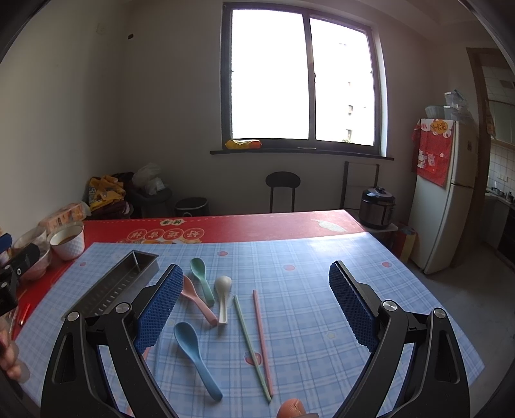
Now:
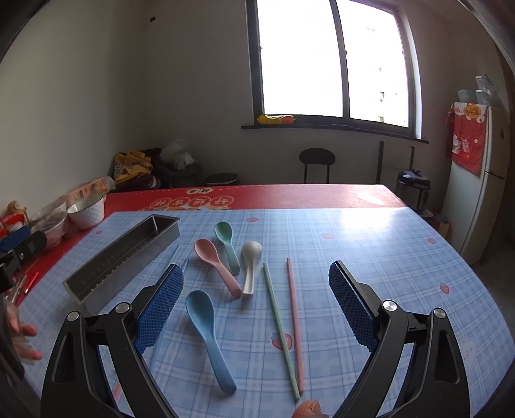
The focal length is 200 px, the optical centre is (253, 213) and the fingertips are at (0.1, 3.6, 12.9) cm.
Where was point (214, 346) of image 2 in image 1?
[201, 365]
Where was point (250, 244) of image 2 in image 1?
[221, 279]
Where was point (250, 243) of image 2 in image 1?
[221, 278]
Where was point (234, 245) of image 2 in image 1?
[207, 280]
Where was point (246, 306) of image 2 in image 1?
[222, 333]
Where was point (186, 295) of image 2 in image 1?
[173, 325]
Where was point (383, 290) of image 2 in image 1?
[337, 314]
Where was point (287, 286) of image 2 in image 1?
[254, 314]
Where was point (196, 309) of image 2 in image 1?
[182, 337]
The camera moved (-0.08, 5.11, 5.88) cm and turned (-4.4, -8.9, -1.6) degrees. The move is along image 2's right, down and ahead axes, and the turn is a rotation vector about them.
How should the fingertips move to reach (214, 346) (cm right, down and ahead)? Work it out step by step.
In image 1: (201, 365)
Lens distortion: too large to triangulate
Estimated depth ≈ 17.9 cm
Right of the camera ≈ -4.3 cm
Down from the camera ≈ 14.4 cm
Offset = (right, down, depth) − fingertips = (-4.3, 14.4, 17.9) − (0.1, 3.6, 12.9) = (-4.4, 10.8, 5.0) cm
Between the fingers? no
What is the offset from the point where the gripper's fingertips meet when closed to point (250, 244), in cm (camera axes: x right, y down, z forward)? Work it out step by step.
In image 1: (221, 279)
Lens distortion: too large to triangulate
Estimated depth ≈ 35.8 cm
Right of the camera = (x − centre x) × depth / focal length = (250 − 253) × 35.8 / 200 = -0.5 cm
Down from the camera = (y − centre y) × depth / focal length = (244 − 213) × 35.8 / 200 = 5.5 cm
Offset = (right, down, depth) − fingertips = (-0.5, 5.5, 35.8) − (0.1, 3.6, 12.9) = (-0.6, 1.9, 22.9) cm
Between the fingers? no
